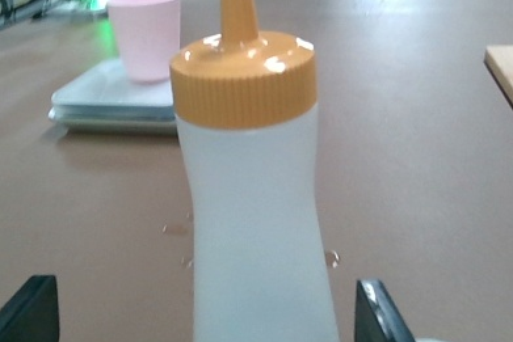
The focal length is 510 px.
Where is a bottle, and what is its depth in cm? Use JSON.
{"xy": [251, 232], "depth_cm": 18.2}
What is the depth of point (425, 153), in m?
0.429
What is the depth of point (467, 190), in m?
0.375
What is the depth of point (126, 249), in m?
0.338
